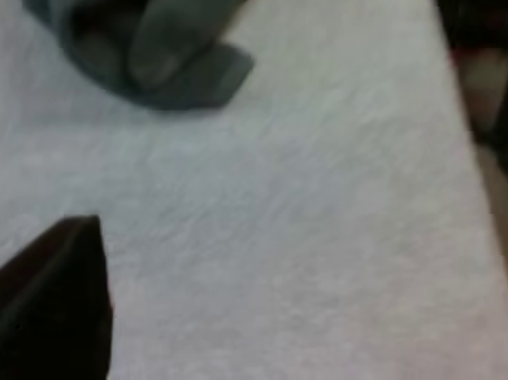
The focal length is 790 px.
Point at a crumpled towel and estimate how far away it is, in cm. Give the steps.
Position in the image: (135, 5)
Endpoints: (40, 21), (238, 7)
Size in the image = sqrt((238 - 40)**2 + (21 - 7)**2) = 198 px
Physical size ~ 14.2 cm
Distance from the camera = focal length * physical size / size in the image = 790 * 14.2 / 198 = 56.7 cm
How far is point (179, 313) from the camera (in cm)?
45.1
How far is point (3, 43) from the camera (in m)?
0.575
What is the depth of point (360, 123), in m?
0.523
